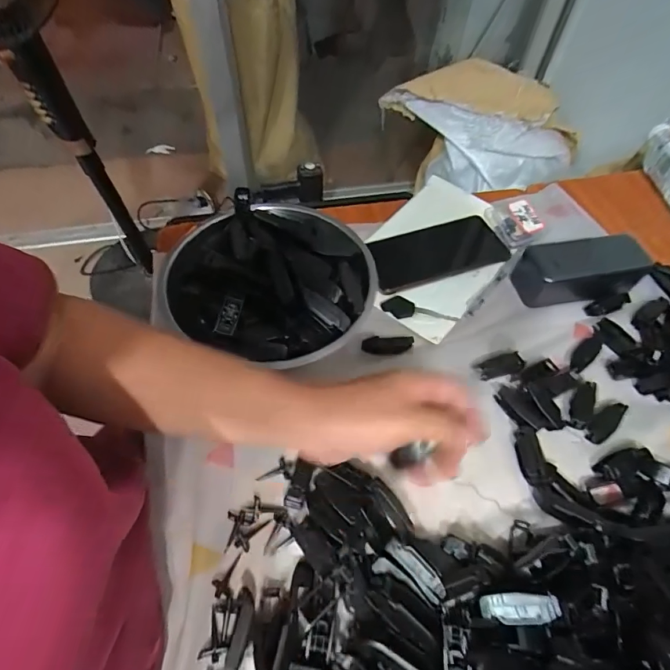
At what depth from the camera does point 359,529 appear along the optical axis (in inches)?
12.49

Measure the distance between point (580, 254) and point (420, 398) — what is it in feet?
0.975

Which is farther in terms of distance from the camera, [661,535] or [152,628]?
[661,535]

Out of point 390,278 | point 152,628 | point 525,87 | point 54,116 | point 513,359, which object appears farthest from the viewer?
point 525,87

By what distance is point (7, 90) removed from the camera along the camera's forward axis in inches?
27.77

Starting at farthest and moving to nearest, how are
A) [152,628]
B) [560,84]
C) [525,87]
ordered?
[560,84] → [525,87] → [152,628]

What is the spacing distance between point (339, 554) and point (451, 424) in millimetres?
134

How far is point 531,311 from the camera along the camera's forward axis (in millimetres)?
447

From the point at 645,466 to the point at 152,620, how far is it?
39.5cm

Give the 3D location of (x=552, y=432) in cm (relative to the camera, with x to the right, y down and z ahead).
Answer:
(20.0, 9.0, 37.5)

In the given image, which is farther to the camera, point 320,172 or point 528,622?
point 320,172

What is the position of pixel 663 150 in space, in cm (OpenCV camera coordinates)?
(43.1, -24.2, 53.3)

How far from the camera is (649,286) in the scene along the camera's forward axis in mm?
444

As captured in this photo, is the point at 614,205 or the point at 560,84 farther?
the point at 560,84

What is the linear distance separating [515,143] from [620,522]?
88.1 centimetres

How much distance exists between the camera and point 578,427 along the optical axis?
372 millimetres

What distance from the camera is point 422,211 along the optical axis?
49.9 centimetres

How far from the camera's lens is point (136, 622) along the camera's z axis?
23.2 cm

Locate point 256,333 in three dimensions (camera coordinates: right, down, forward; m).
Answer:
(-0.069, -0.002, 0.356)

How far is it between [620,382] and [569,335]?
0.064 meters

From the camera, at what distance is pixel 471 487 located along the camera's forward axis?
34.7 centimetres

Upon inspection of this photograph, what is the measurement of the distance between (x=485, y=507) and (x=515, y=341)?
0.568 ft

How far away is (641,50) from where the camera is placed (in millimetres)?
984
